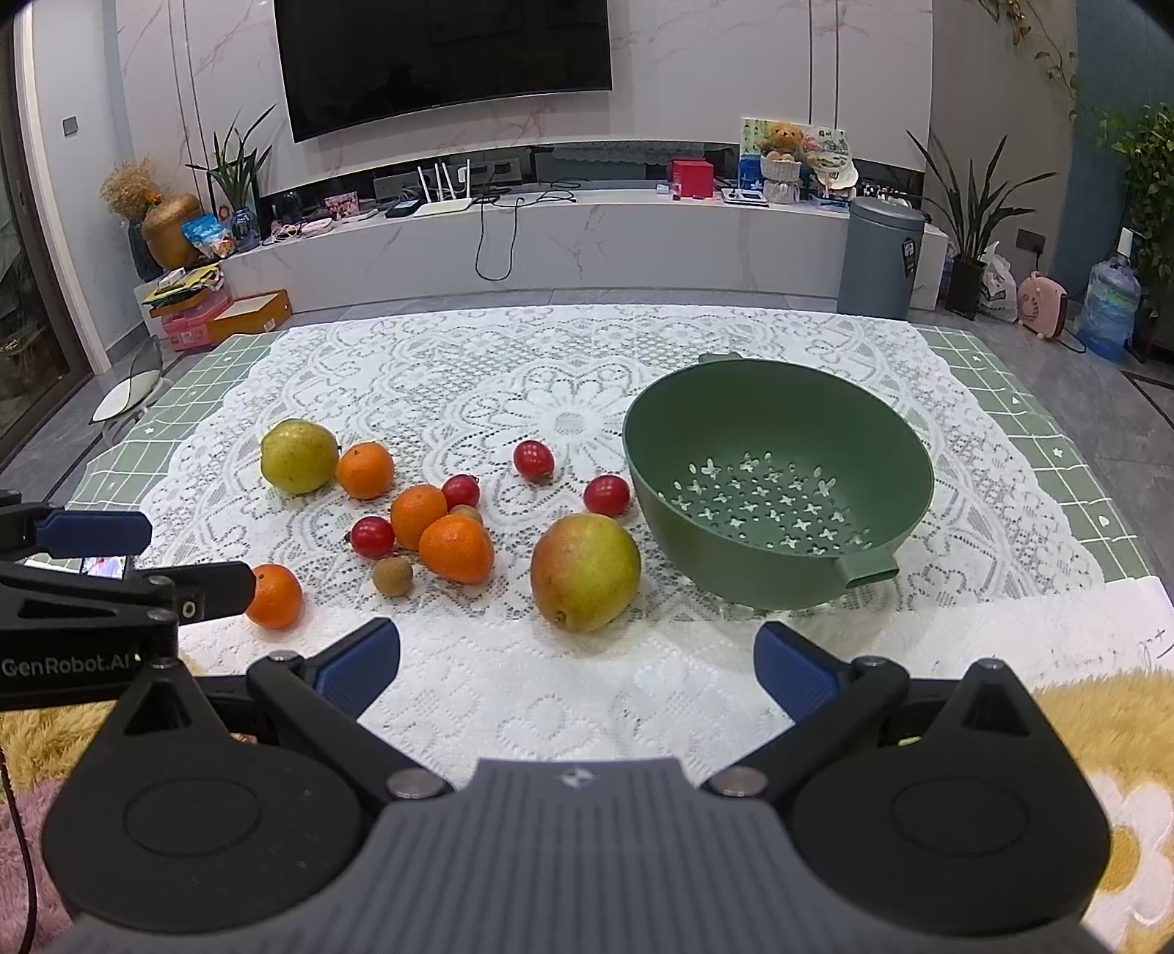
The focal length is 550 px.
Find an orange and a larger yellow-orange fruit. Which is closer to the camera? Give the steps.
Orange: at (454, 548), depth ≈ 32.9 cm
Larger yellow-orange fruit: at (585, 564), depth ≈ 29.3 cm
Compare the depths: 29.3 < 32.9
Closer: larger yellow-orange fruit
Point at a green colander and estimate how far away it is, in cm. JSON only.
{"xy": [780, 485], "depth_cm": 40.5}
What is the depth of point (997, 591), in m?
0.307
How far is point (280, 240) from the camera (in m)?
1.797
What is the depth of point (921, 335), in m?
0.604
